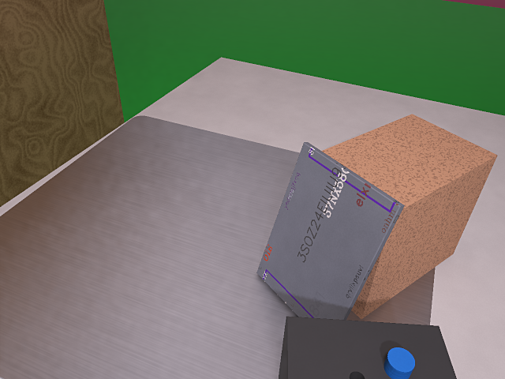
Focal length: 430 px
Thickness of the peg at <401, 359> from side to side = 0.012 m
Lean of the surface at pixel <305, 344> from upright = 90°
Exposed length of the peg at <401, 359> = 0.008 m
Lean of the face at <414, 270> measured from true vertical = 0°
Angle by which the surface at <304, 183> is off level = 72°
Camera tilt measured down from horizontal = 38°
